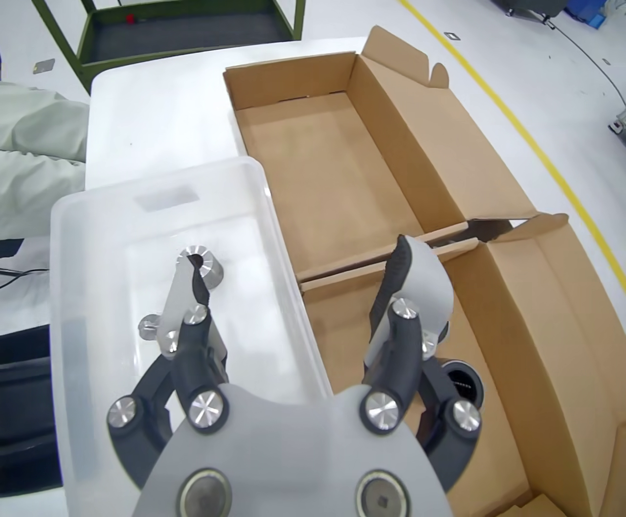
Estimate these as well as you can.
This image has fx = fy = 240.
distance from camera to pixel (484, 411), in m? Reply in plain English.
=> The camera sees pixel (484, 411) at a depth of 0.26 meters.
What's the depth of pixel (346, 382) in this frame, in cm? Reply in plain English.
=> The z-distance from the camera to pixel (346, 382) is 26 centimeters.
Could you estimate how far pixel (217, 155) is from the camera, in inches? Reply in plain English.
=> Measured from the camera, pixel (217, 155) is 14 inches away.
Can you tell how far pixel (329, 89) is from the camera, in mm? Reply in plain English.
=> Measured from the camera, pixel (329, 89) is 401 millimeters away.
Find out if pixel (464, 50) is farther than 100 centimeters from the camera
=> Yes.
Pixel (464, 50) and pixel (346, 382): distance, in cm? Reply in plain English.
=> From pixel (464, 50) to pixel (346, 382) it is 250 centimeters.
